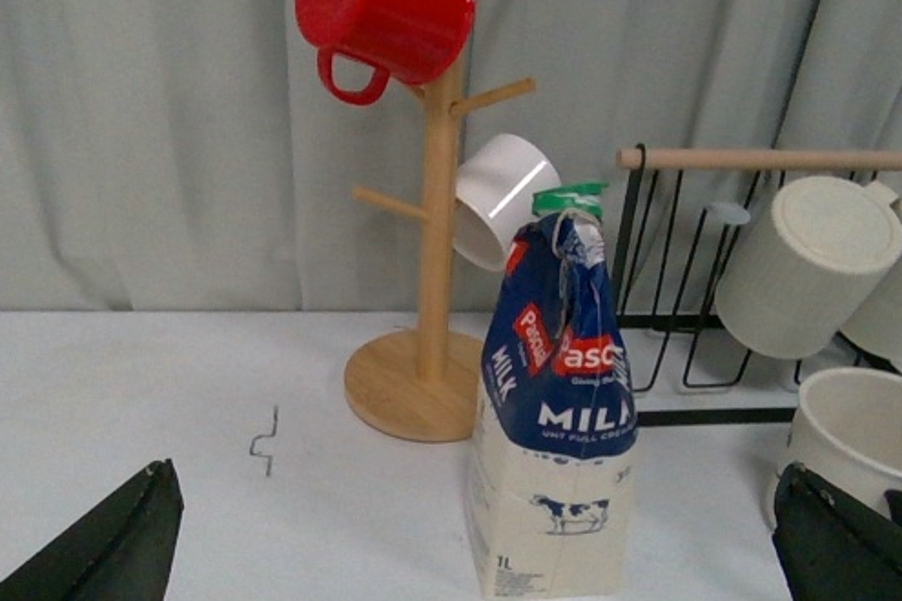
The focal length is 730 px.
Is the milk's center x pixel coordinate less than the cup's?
Yes
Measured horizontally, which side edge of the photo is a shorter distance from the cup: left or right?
Right
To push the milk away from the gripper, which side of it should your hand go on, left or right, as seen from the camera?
Left
